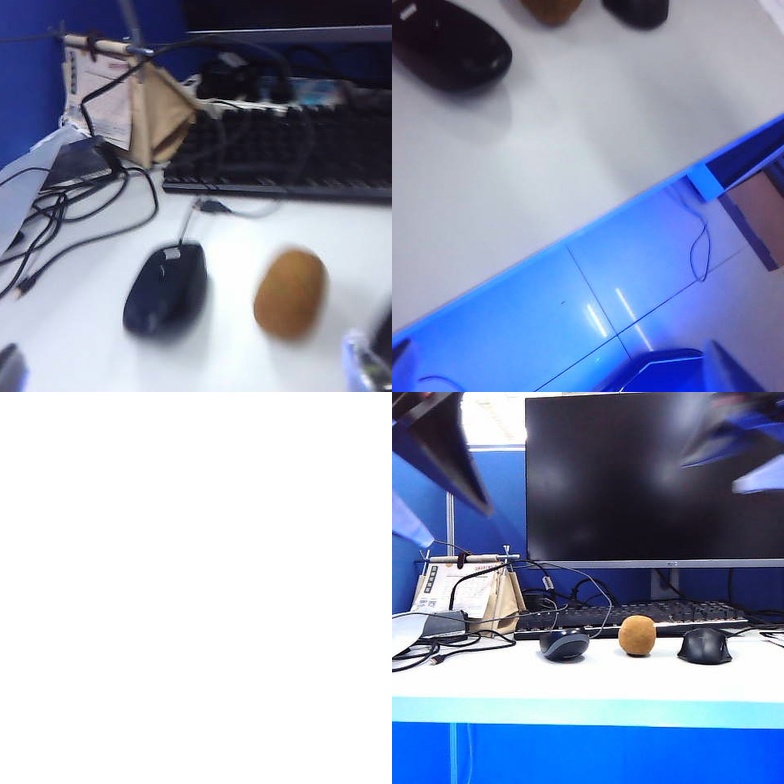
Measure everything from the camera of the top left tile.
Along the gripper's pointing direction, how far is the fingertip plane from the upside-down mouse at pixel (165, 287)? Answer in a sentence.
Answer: Ignoring sideways offset, the upside-down mouse at pixel (165, 287) is ahead of the fingertips along the gripper's axis by 19.3 centimeters.
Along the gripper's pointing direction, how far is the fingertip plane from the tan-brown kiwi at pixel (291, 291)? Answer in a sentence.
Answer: Ignoring sideways offset, the tan-brown kiwi at pixel (291, 291) is ahead of the fingertips along the gripper's axis by 16.1 centimeters.
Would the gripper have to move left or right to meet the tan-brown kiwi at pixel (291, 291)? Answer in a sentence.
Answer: For alignment with the tan-brown kiwi at pixel (291, 291), the direction of travel is right.
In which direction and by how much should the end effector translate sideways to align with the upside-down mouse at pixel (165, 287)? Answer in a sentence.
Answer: The side offset from the fingertips to the upside-down mouse at pixel (165, 287) works out to 4.3 centimeters to the left.
